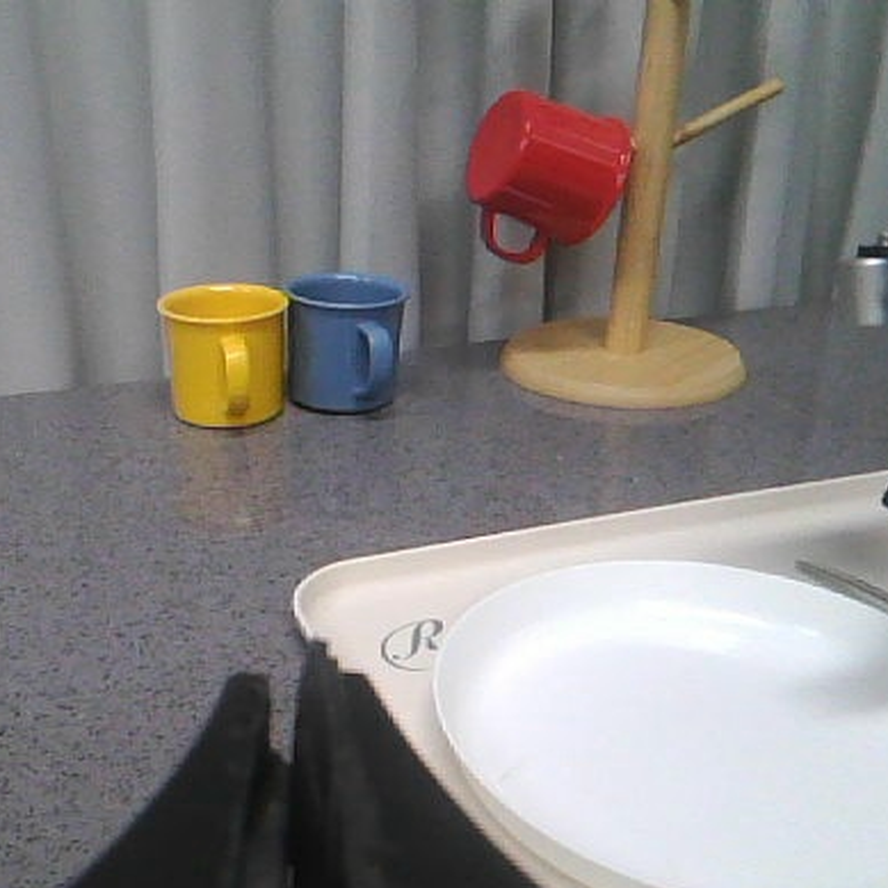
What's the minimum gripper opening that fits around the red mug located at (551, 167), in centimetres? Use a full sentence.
The estimated width of the red mug located at (551, 167) is 9.0 centimetres.

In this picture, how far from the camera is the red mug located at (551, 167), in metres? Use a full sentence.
The distance from the camera to the red mug located at (551, 167) is 0.621 metres.

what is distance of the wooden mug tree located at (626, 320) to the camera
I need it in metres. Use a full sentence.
The wooden mug tree located at (626, 320) appears at a camera distance of 0.709 metres.

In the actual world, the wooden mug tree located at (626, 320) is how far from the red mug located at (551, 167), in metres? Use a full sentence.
The 3D distance between the wooden mug tree located at (626, 320) and the red mug located at (551, 167) comes to 0.132 metres.

